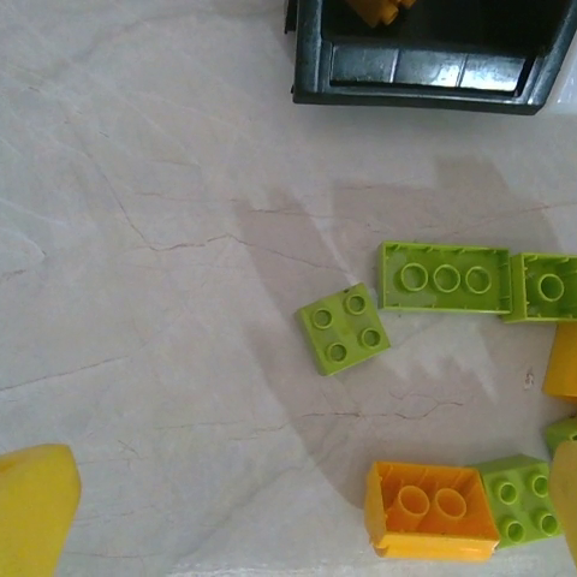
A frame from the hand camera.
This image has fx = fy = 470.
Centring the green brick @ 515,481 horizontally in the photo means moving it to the left.
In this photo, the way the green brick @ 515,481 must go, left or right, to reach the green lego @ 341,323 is left.
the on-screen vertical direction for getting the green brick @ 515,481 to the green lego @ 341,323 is up
